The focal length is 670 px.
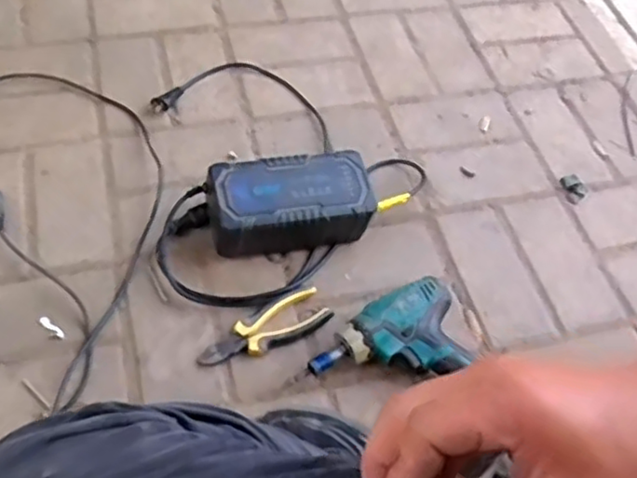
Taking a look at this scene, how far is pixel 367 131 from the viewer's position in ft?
3.094

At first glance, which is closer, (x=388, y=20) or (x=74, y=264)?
(x=74, y=264)

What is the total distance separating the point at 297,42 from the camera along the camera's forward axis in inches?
40.46

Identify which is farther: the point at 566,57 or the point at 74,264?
the point at 566,57

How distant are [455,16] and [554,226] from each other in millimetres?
415

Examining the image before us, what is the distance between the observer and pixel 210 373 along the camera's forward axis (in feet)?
2.403

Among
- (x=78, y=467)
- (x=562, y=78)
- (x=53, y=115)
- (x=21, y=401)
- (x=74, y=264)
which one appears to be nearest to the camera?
(x=78, y=467)

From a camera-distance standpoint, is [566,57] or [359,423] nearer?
[359,423]

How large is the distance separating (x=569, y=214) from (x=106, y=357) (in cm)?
62.2

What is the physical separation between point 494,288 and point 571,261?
12.4cm

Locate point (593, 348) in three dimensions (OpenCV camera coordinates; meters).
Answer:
(0.324, 0.129, 0.814)

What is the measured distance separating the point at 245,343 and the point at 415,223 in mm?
284

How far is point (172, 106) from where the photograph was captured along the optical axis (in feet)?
3.015

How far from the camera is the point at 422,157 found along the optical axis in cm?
93.1

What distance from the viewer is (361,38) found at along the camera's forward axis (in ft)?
3.376

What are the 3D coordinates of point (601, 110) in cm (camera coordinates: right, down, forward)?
(42.7, -19.5, 102.2)

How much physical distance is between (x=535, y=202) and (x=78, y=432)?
749 mm

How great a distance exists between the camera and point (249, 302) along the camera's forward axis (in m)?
0.772

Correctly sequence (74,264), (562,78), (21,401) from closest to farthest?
1. (21,401)
2. (74,264)
3. (562,78)

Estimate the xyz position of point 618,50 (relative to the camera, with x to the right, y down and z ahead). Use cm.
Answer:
(49.1, -30.8, 110.1)

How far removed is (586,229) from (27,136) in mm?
760

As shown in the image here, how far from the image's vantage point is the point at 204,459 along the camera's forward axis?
0.307 meters

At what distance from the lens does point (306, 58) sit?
101.1 cm
